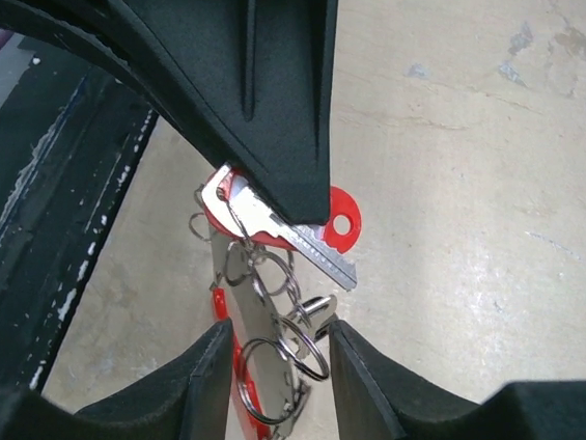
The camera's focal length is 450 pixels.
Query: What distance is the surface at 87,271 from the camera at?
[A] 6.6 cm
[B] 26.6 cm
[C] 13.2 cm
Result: B
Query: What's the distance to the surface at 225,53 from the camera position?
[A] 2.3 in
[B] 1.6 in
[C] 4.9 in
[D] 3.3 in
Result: C
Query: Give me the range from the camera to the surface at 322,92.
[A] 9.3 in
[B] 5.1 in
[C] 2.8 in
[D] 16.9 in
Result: B
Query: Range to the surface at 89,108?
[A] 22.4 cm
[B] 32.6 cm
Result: B
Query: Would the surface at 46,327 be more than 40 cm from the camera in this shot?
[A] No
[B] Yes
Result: A
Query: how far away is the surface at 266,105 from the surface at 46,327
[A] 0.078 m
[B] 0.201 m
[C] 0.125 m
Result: B
